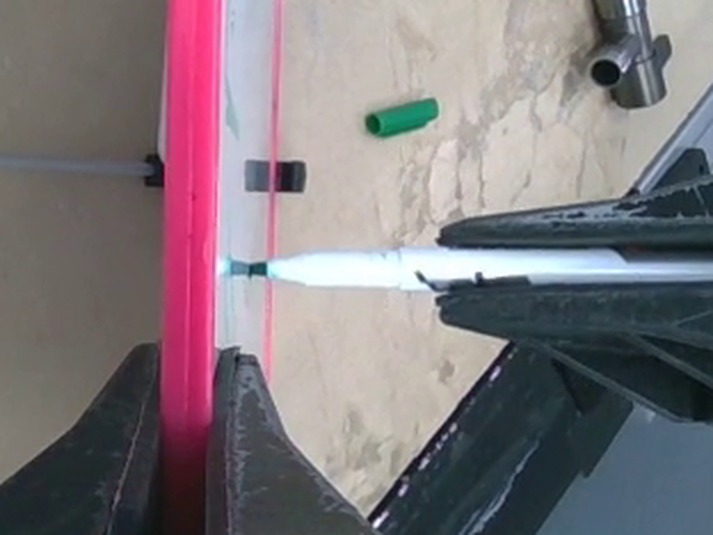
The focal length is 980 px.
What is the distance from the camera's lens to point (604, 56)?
1.910ft

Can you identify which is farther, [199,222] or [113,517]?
[199,222]

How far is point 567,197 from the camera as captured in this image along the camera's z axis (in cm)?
60.5

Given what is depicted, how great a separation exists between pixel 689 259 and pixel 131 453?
6.00 inches

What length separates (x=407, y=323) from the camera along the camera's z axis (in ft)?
1.696

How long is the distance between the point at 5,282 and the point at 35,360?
1.30 inches

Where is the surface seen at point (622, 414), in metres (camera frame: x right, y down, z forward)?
(0.172, 0.096, 0.675)

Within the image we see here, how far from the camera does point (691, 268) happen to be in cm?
21.1

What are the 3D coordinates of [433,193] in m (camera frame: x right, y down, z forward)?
(0.038, -0.039, 0.515)

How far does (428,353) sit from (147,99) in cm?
22.4

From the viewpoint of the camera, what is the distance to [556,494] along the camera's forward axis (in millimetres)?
629

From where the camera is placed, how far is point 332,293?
0.474 metres

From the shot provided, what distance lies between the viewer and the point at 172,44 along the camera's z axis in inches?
4.23

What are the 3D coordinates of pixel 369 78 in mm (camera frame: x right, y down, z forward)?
(5, -90, 469)

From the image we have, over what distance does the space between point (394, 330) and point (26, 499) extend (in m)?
0.426

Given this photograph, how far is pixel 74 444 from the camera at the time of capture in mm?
100

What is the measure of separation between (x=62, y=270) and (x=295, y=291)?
4.85 inches

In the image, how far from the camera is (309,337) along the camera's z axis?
0.466 meters

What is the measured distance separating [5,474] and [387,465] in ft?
0.720
